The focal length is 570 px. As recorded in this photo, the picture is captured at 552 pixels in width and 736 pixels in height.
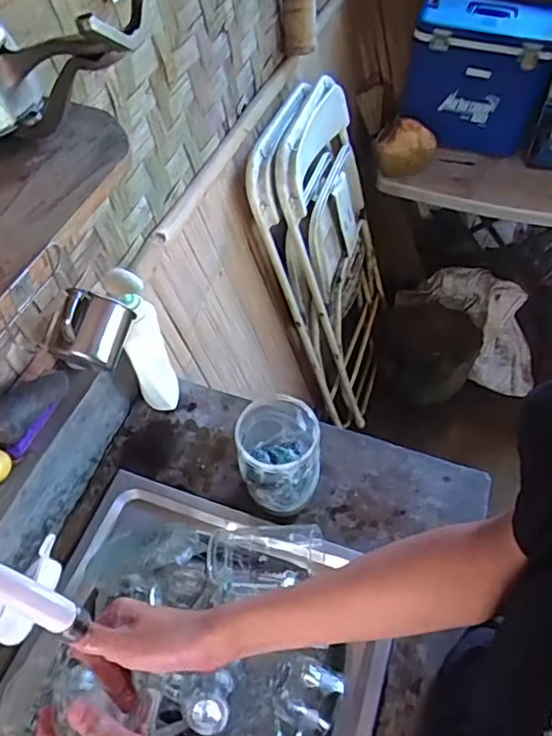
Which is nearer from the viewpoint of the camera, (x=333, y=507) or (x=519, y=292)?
(x=333, y=507)

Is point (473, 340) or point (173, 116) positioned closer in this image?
point (173, 116)

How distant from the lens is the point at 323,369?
5.163 feet

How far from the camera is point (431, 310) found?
1767 millimetres

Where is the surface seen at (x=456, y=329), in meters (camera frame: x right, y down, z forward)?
(0.548, -0.119, 1.756)

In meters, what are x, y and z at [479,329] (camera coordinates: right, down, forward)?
(0.622, -0.119, 1.766)

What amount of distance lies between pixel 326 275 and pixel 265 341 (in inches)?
9.27

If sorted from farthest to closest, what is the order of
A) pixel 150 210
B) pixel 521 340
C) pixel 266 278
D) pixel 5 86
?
1. pixel 521 340
2. pixel 266 278
3. pixel 150 210
4. pixel 5 86

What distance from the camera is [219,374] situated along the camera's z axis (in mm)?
1164

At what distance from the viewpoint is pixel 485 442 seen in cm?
182.1

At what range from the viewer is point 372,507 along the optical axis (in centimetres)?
77.3

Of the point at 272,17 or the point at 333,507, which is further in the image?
the point at 272,17

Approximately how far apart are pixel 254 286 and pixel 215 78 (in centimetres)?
44.0

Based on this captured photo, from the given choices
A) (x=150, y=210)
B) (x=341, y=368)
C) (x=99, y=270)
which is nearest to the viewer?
(x=99, y=270)

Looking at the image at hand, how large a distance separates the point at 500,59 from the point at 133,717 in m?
1.639

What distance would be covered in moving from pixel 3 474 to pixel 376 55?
1.762m

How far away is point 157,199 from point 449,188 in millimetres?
948

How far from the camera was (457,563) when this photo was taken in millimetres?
464

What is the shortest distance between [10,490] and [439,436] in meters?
1.413

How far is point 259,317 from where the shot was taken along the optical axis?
134.0cm

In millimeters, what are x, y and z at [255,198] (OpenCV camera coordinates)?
(-42, -352, 1177)

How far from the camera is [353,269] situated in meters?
1.559

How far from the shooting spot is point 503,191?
1.573 metres
